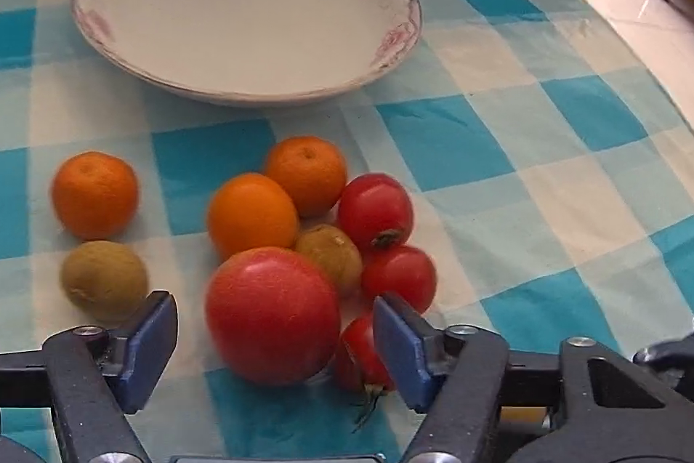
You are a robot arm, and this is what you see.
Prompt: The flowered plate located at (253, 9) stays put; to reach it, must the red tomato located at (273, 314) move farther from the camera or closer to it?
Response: Farther

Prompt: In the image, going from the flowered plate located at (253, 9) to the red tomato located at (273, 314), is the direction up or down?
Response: Down

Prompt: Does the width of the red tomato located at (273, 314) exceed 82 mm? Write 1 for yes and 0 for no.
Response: 0

